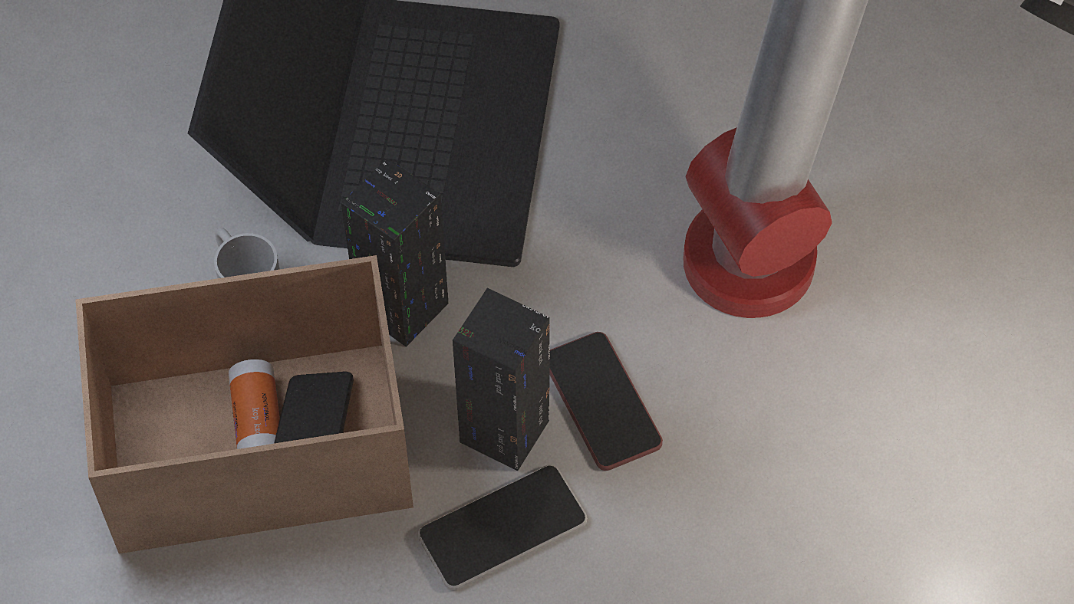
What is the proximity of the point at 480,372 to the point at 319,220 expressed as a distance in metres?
0.38

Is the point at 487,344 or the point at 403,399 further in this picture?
the point at 403,399

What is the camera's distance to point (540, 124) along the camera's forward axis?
8.016 ft

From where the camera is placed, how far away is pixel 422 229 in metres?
2.17

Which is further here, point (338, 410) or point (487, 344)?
point (338, 410)

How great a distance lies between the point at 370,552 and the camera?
218.2cm

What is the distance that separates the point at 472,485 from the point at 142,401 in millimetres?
361

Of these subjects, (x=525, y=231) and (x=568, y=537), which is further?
(x=525, y=231)

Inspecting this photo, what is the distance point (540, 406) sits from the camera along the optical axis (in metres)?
2.20

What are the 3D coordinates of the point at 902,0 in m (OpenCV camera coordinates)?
(0.431, -0.356, 2.550)

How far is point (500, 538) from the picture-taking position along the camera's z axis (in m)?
2.18

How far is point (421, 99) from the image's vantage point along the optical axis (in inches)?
96.89

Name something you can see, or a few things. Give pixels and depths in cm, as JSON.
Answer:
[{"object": "box", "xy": [502, 378], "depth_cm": 207.5}]

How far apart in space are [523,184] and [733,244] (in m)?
0.29

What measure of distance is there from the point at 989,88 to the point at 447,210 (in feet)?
2.10

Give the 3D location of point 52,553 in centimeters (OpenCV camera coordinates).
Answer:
(-48.9, 25.3, 218.2)

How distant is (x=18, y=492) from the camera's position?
2.22m

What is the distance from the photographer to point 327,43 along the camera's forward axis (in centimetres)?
245.1
